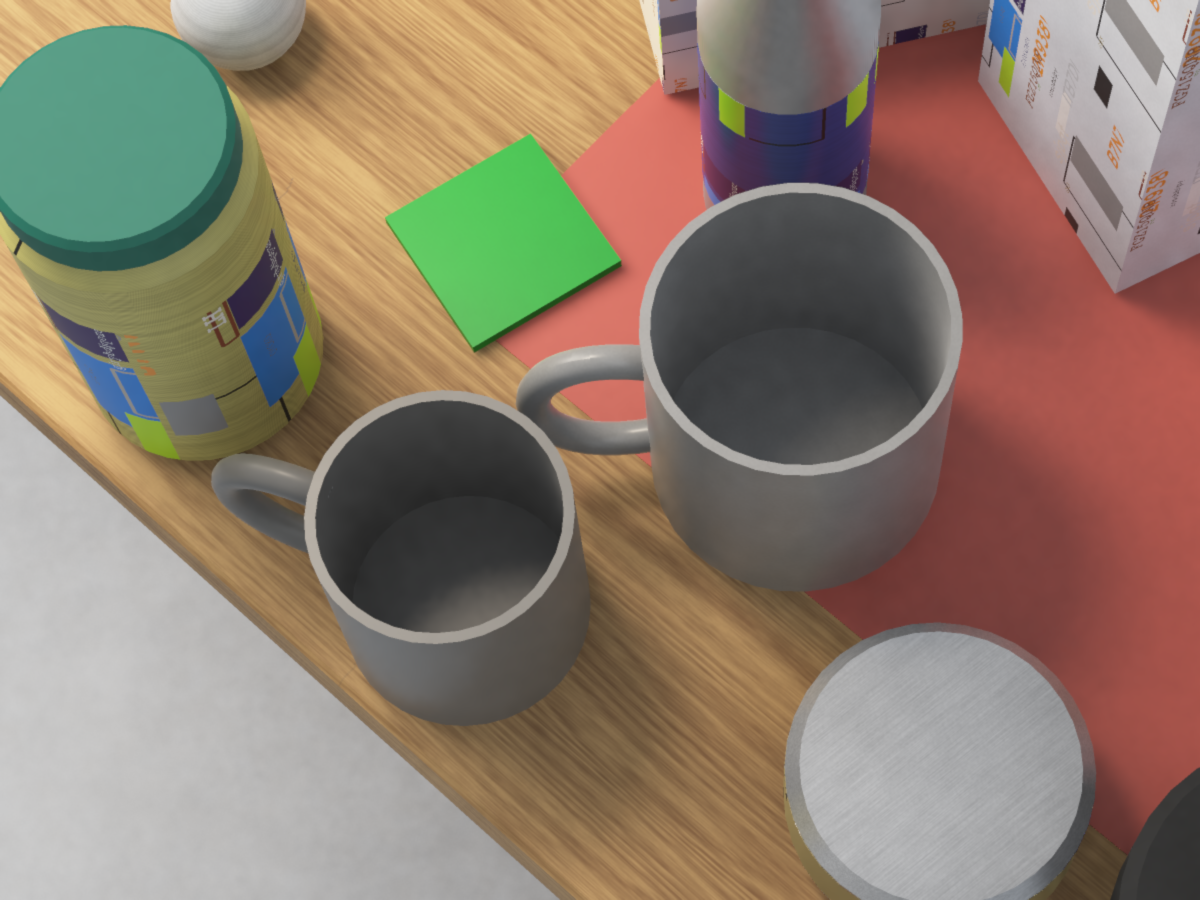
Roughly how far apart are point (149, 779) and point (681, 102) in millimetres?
821

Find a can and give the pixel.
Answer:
(938,770)

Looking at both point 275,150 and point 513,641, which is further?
point 275,150

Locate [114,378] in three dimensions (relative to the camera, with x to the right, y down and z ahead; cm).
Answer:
(-13.8, -2.0, 75.8)

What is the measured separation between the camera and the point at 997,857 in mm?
719

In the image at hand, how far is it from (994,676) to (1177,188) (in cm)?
15.2

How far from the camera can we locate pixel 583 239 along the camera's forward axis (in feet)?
2.73

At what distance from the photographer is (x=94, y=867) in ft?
5.06

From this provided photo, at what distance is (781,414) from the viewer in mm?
805

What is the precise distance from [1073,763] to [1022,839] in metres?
0.03

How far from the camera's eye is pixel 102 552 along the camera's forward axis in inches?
63.61

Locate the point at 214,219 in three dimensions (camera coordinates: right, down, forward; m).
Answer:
(-0.101, -0.060, 0.699)

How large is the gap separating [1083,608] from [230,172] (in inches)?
10.97

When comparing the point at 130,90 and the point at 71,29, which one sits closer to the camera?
the point at 130,90

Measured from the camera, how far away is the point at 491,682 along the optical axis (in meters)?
0.74

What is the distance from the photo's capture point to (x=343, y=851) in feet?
5.04

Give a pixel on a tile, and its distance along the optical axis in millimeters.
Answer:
[503,242], 833 millimeters

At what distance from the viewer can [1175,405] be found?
80.4 cm

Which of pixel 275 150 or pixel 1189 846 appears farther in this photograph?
pixel 275 150
